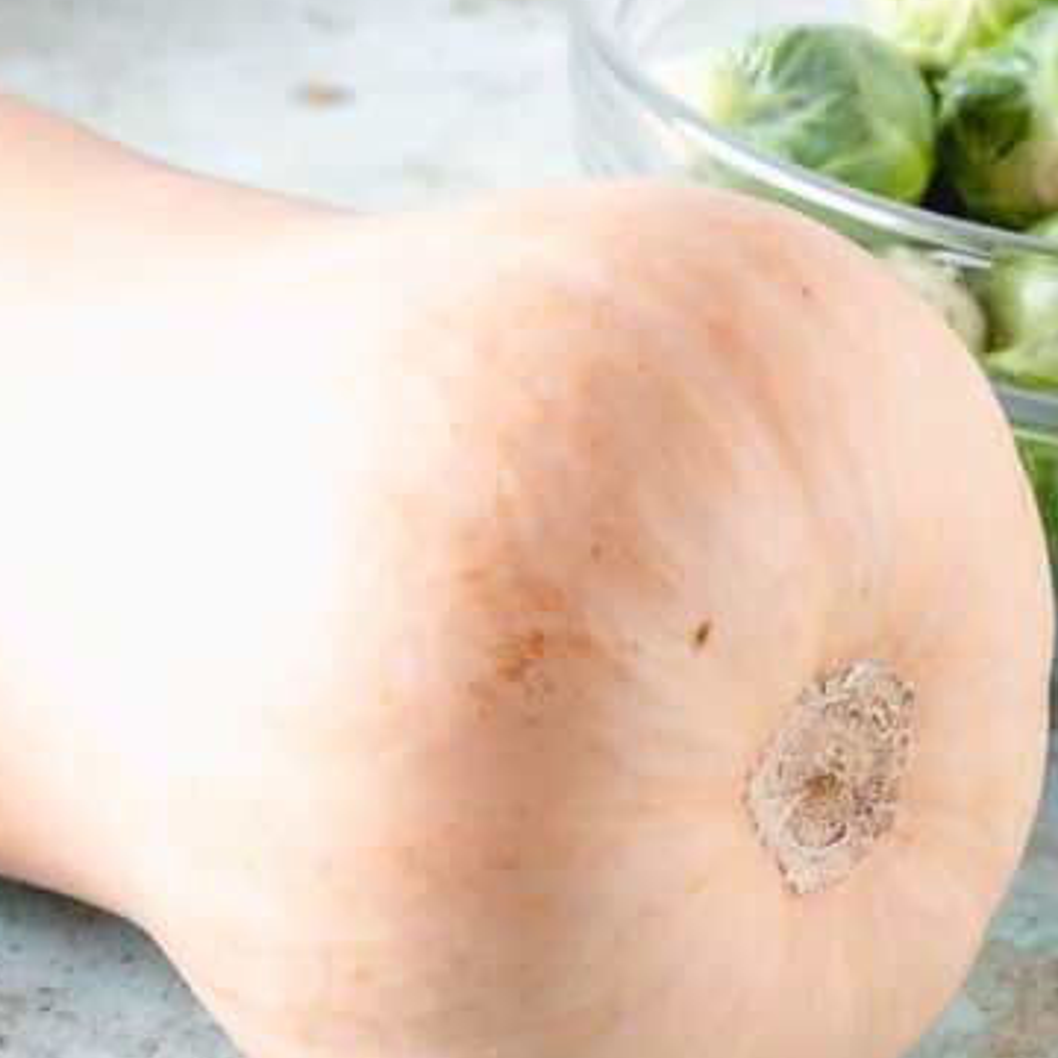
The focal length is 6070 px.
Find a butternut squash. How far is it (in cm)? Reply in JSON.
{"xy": [283, 580], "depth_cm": 68.8}
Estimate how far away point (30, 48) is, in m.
1.028
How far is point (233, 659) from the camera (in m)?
0.690
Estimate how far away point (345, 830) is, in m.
0.678
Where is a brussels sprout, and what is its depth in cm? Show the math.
Location: (821, 104)
Edge pixels: (665, 66), (930, 142)
Apparent size = sqrt((930 - 665)^2 + (142 - 66)^2) = 276 px
Actual size ≈ 3.8 cm
Distance from the camera = focal length * actual size / apparent size = 6070 * 3.8 / 276 = 83.6 cm
